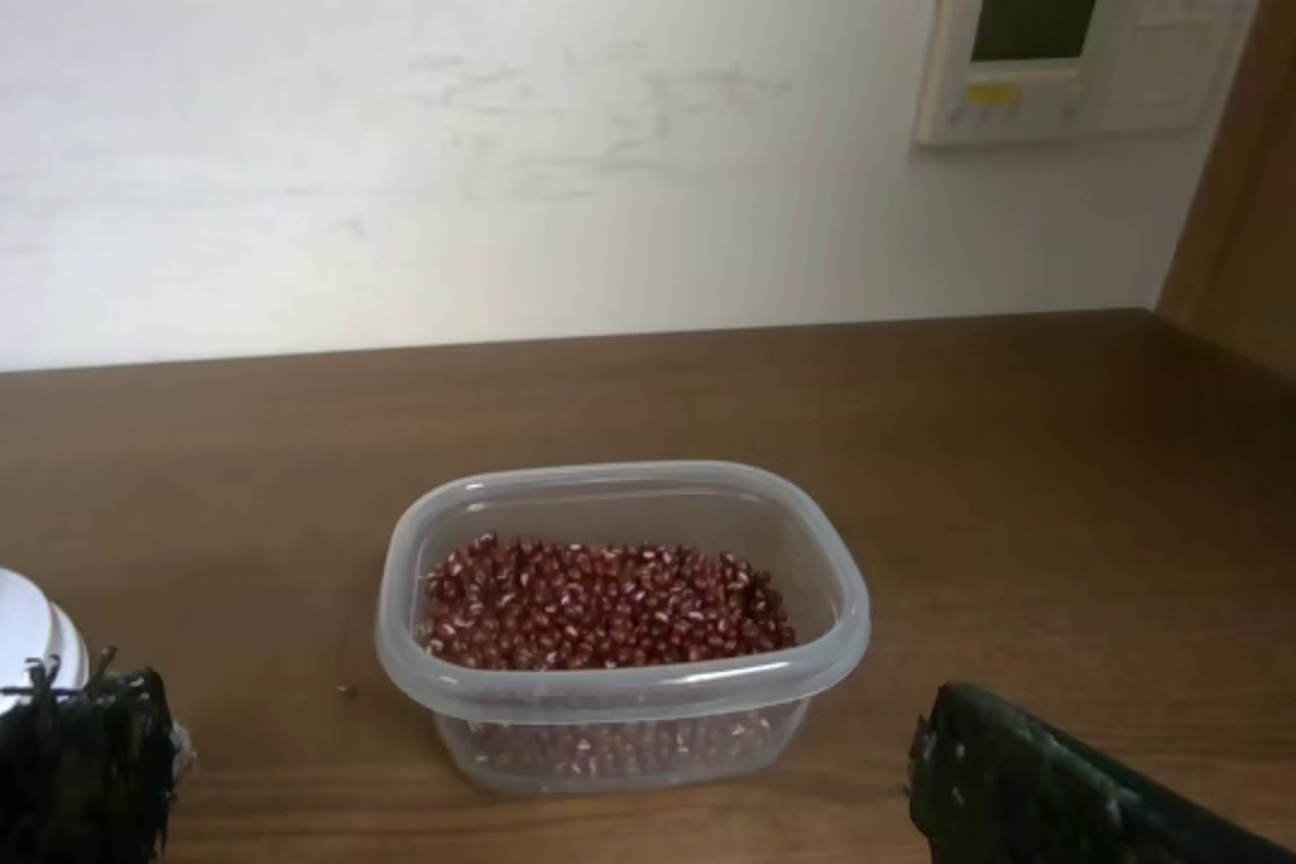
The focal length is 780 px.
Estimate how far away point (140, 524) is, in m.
0.426
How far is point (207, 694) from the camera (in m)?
0.318
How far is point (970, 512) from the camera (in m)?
0.413
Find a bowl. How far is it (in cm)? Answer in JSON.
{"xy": [596, 730], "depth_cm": 24.3}
